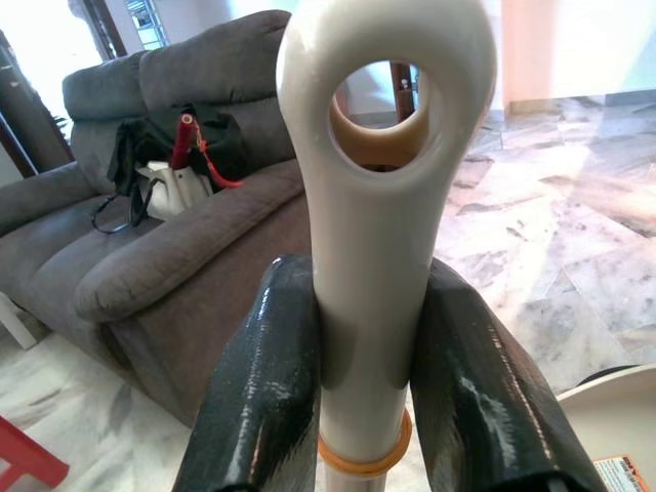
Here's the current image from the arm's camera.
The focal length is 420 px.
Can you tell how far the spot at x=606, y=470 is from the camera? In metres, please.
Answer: 0.491 m.
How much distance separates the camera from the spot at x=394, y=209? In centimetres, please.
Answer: 6.2 cm.
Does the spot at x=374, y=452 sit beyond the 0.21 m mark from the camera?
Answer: No.
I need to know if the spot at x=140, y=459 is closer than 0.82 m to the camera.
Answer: No.
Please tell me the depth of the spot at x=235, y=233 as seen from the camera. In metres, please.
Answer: 0.950 m.
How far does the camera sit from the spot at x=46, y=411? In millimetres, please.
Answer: 1304 mm.
